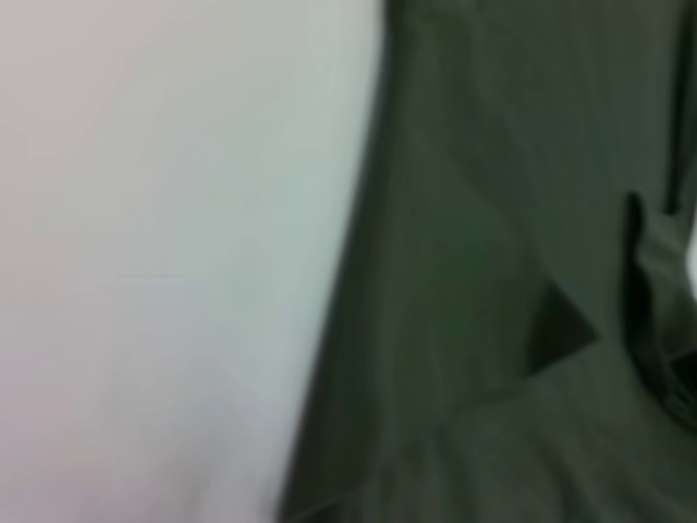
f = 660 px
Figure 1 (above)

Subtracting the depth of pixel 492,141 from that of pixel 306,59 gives -98 mm.
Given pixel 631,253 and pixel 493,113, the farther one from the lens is pixel 631,253.
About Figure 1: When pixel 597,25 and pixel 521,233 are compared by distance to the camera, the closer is pixel 521,233.
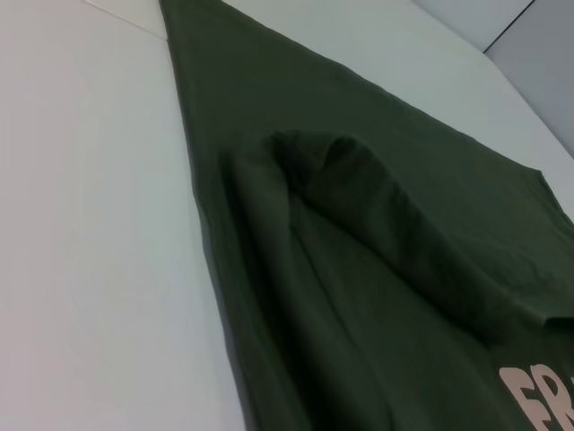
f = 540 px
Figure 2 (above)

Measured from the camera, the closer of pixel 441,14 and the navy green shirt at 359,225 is the navy green shirt at 359,225.
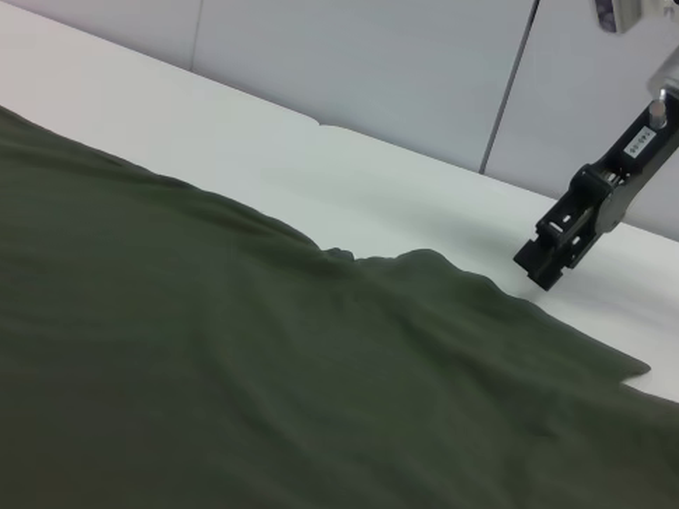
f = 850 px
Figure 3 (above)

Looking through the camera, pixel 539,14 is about 868 mm away.
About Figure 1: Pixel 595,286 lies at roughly 433 mm from the camera.
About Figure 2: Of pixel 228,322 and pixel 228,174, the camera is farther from pixel 228,174.
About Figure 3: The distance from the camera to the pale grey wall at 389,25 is 933 mm.
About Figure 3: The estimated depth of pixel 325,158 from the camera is 852 mm.
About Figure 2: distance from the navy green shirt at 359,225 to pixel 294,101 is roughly 134 mm
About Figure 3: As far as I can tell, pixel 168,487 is 362 mm from the camera.
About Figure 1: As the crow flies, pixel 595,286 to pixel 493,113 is 156 mm.
